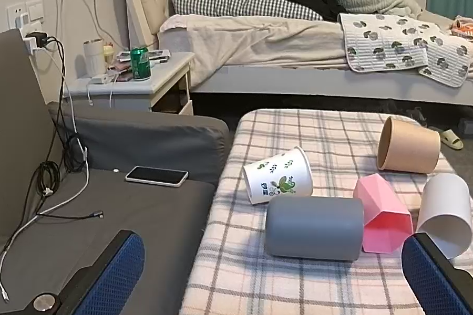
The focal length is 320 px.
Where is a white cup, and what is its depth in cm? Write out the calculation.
Location: (285, 174)
Edge pixels: (246, 186), (310, 169)
Span in pixels = √((310 - 246)² + (186 - 169)²) = 66 px
Actual span ≈ 8.5 cm
Distance = focal length × actual span / span in pixels = 320 × 8.5 / 66 = 41.2 cm
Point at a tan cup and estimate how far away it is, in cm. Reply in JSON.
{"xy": [410, 147], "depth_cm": 46.9}
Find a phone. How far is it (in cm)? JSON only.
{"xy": [142, 174], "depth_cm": 82.7}
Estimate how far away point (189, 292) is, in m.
0.309
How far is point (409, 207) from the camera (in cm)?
43.2
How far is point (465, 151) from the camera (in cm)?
155.8
